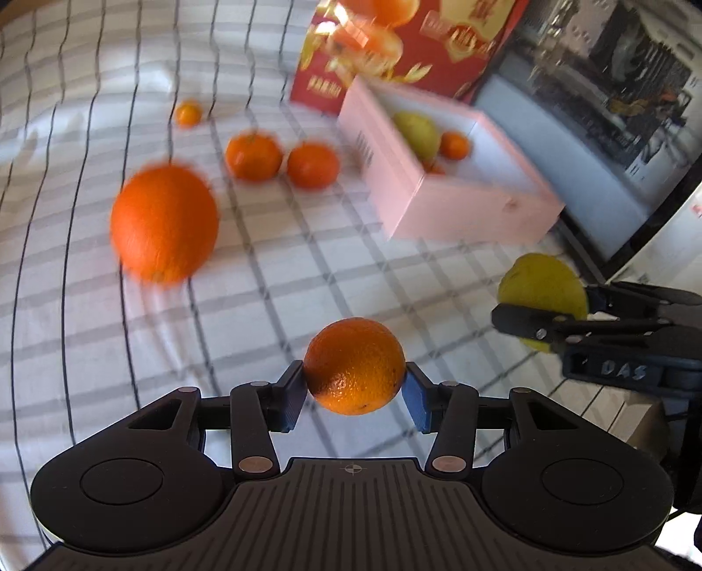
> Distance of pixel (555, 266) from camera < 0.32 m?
yes
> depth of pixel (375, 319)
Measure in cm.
approx. 22.1 cm
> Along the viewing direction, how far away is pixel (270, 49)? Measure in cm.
approx. 33.6 cm
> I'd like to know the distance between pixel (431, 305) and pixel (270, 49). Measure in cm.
approx. 37.8 cm
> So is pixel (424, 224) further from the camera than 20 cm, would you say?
yes
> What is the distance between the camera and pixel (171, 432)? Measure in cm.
approx. 6.5 cm
